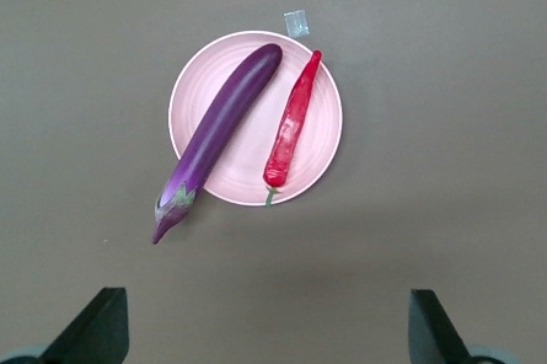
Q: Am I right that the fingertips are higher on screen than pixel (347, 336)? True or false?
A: True.
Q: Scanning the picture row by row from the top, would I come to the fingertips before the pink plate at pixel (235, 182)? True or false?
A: False.
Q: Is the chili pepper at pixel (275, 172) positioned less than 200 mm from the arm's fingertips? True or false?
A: false
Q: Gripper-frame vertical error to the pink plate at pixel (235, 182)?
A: Move the gripper 44 mm down.
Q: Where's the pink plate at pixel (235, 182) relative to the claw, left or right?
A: It's left for the pink plate.
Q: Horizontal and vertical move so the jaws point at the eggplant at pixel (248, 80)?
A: Jog 46 mm left and 73 mm up.
